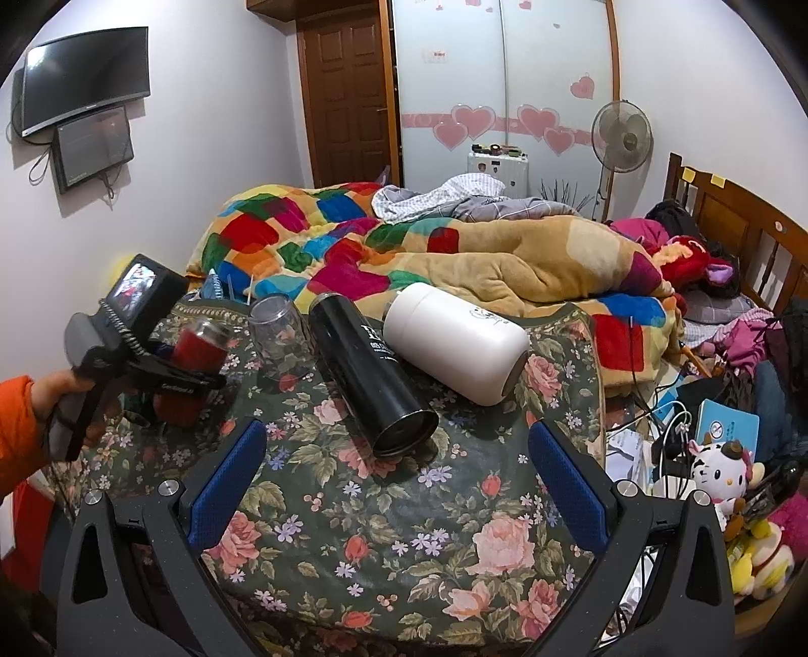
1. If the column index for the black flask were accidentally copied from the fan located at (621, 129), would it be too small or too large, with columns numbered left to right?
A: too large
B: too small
A
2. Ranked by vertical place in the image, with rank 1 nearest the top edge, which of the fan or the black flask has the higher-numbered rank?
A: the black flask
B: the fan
A
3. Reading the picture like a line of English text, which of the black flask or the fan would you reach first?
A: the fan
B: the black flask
B
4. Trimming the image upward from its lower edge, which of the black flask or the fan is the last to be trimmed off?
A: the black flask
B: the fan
B
